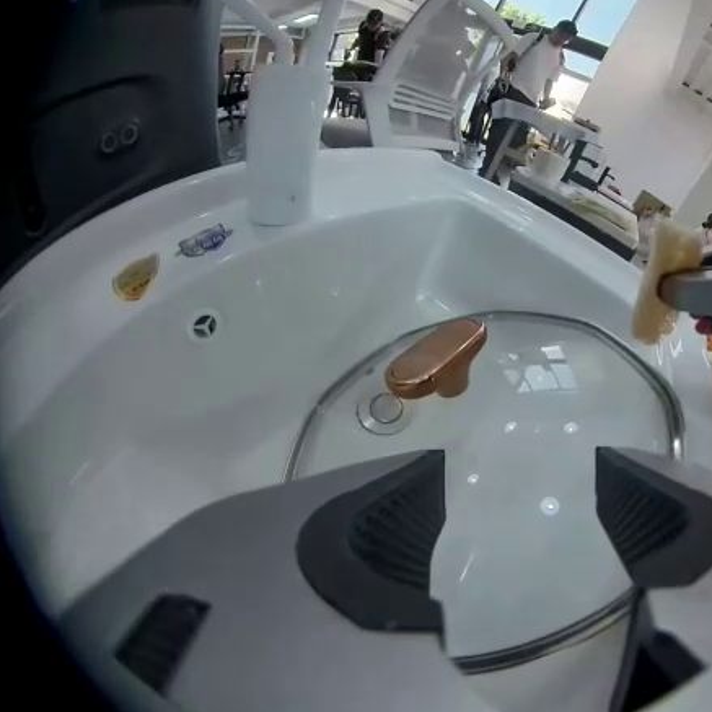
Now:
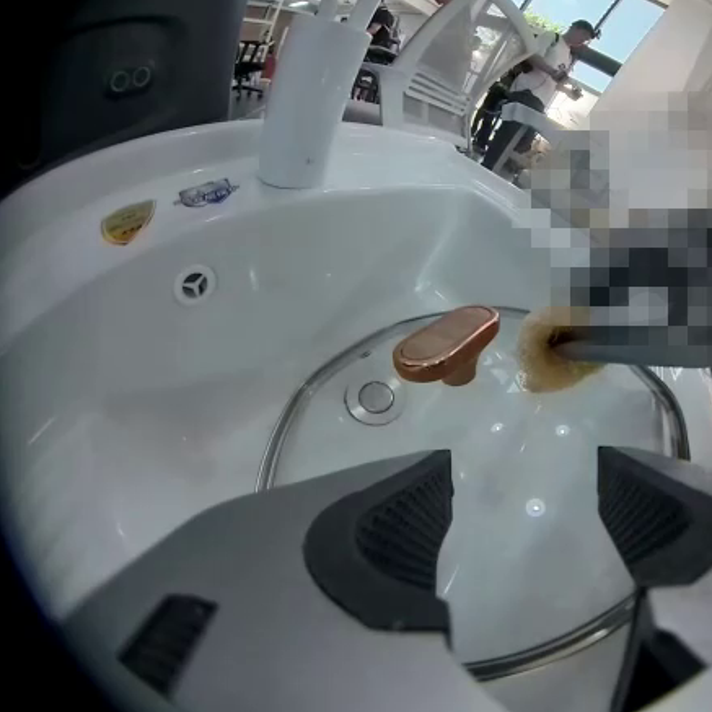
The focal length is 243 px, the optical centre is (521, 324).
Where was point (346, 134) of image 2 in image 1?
[331, 162]
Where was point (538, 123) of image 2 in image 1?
[530, 117]
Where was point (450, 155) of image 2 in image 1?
[439, 166]
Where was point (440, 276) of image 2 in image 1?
[439, 285]
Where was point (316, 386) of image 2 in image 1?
[328, 404]
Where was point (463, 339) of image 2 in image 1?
[449, 354]
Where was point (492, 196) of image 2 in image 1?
[483, 203]
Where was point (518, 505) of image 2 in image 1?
[528, 504]
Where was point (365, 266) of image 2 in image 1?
[364, 286]
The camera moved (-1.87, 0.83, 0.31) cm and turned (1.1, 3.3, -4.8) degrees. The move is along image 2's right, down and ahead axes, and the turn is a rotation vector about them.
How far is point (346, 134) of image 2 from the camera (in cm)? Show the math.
In image 1: (331, 162)
Lens distortion: too large to triangulate
Depth by eye: about 17.9 cm
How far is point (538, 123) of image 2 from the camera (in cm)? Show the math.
In image 1: (530, 117)
Lens distortion: too large to triangulate
Depth by eye: about 129.0 cm
